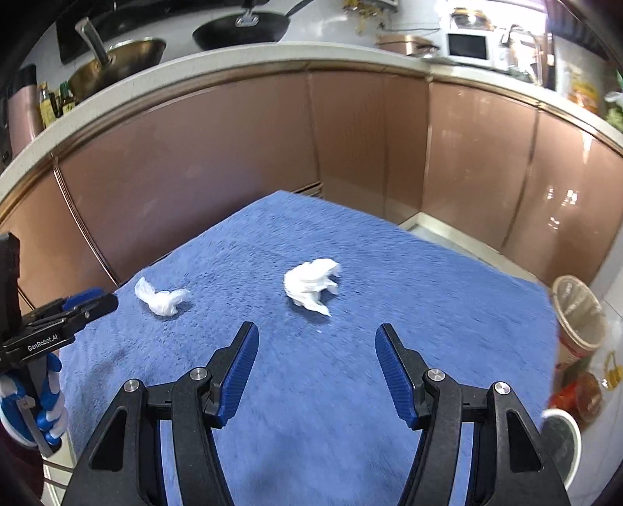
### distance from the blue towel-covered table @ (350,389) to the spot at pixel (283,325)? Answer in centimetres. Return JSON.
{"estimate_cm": 10.2}

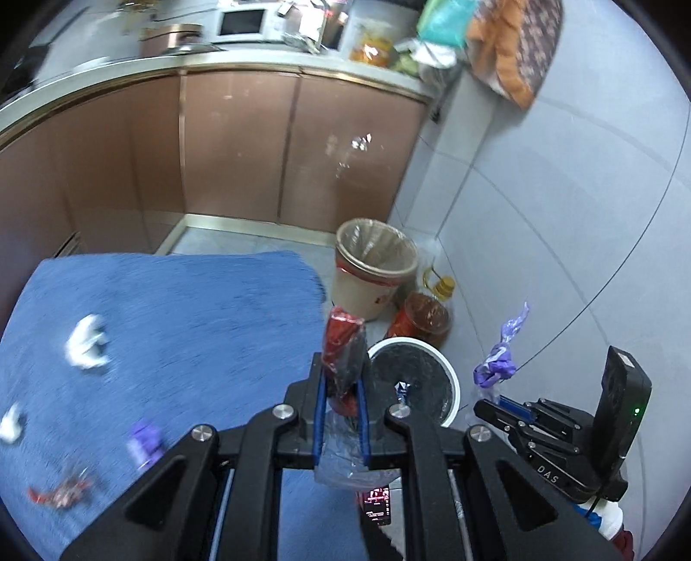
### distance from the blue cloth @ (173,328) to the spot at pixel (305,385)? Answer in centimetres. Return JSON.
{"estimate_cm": 27.7}

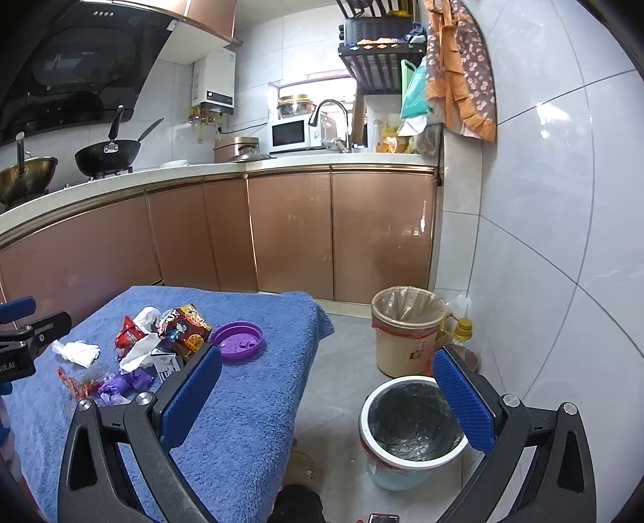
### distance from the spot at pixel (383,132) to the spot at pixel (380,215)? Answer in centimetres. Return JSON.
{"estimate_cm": 66.5}

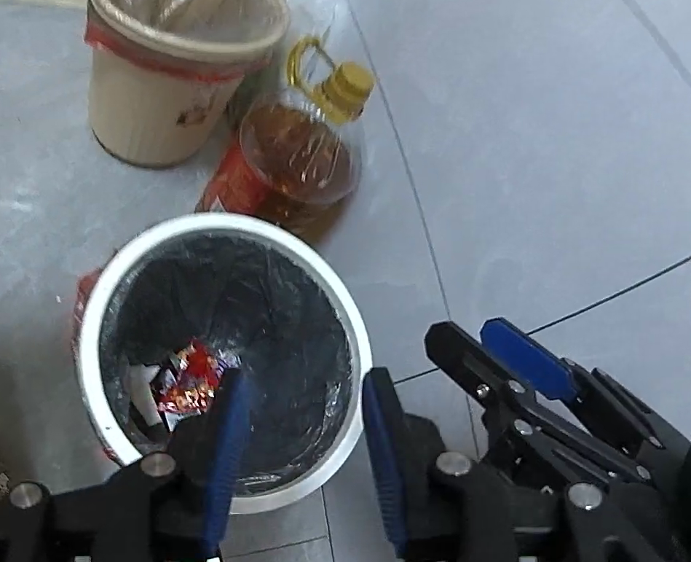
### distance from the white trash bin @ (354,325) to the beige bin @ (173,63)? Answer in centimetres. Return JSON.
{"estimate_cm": 34.7}

